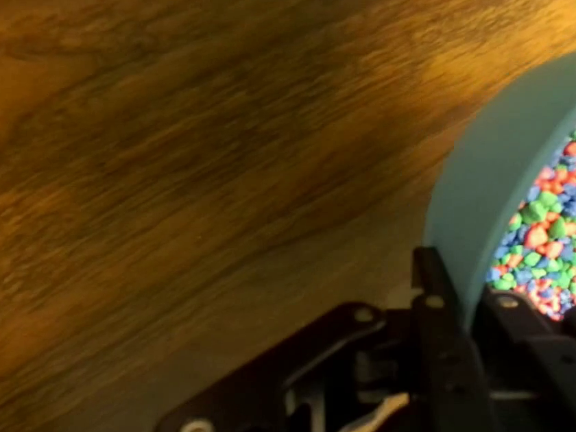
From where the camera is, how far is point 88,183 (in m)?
0.174

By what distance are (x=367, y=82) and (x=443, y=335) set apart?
0.143 meters

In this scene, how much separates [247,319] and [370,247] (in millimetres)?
71

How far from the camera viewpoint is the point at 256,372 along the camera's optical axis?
0.100m

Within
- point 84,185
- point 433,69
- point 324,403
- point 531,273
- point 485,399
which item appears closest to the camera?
point 485,399

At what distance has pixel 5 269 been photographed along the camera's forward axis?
0.170m

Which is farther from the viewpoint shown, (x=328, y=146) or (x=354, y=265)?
(x=354, y=265)

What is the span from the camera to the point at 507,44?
257 millimetres

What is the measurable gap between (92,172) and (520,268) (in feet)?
0.551

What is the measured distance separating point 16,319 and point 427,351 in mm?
141

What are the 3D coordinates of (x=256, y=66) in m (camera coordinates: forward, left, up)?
(0.191, 0.011, 0.056)

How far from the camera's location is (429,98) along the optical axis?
0.240 metres

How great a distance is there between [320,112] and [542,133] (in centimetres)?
10.7

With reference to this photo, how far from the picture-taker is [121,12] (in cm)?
16.3

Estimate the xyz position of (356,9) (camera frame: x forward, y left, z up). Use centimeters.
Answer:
(20.5, -2.8, 8.4)

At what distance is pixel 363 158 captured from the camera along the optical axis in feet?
0.758

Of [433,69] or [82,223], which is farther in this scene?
[433,69]

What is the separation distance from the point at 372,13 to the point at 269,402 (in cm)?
17.2

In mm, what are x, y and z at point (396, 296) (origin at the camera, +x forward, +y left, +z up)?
(273, -60, -45)

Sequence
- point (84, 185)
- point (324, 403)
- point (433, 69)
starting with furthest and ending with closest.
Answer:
point (433, 69)
point (84, 185)
point (324, 403)

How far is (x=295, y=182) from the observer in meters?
0.216

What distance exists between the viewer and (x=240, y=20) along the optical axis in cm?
18.3
